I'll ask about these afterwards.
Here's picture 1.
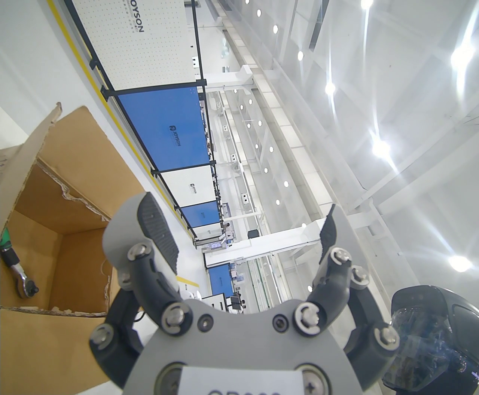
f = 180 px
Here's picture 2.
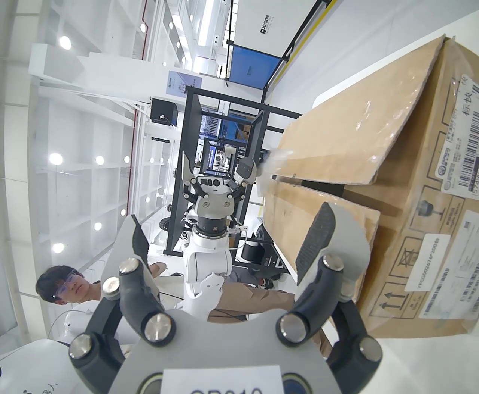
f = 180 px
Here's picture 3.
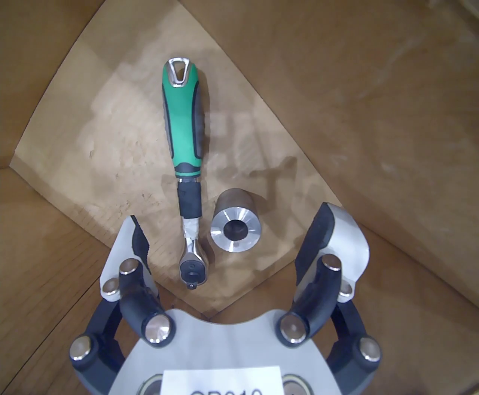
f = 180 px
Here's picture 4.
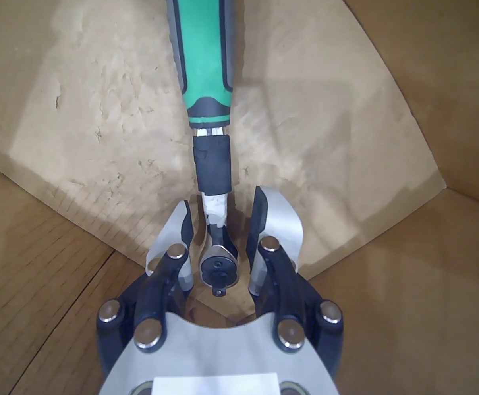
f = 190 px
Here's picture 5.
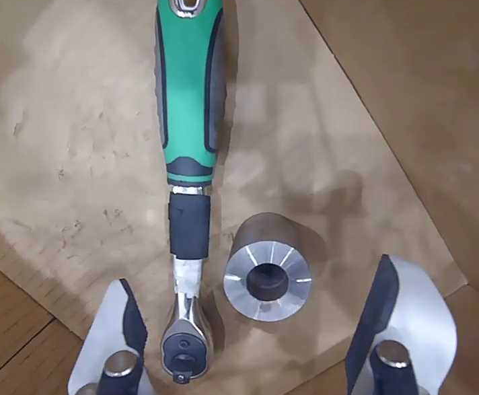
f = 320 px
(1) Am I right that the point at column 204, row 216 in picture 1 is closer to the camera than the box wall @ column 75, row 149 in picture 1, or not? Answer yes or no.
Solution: no
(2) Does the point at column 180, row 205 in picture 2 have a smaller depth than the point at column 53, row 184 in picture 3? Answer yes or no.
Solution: no
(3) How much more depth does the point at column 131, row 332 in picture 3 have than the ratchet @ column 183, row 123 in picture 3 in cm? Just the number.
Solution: 3
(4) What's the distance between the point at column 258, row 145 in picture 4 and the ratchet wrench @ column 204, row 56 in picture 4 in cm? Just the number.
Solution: 6
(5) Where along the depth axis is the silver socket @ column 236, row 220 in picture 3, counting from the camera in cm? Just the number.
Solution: 15
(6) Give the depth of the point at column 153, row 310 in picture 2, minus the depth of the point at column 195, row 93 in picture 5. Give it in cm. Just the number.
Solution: -8
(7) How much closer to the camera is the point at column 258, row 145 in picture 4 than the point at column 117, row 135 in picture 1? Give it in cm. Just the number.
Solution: 200
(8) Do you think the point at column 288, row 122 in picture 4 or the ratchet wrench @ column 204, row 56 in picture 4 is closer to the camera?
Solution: ratchet wrench @ column 204, row 56 in picture 4
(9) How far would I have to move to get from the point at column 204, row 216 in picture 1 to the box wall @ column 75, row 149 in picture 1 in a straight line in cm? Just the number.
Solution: 478
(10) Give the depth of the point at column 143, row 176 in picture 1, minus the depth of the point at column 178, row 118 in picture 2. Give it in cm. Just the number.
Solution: -156
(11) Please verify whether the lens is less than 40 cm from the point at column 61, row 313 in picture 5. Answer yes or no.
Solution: yes
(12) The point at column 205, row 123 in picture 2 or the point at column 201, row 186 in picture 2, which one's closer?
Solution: point at column 201, row 186 in picture 2
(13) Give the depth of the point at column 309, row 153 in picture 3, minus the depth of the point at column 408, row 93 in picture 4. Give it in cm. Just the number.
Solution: 5
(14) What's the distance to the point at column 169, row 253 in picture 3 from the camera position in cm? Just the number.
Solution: 20
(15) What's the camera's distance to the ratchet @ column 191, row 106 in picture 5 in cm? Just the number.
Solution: 15
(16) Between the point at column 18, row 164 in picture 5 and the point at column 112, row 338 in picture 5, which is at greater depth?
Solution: point at column 18, row 164 in picture 5
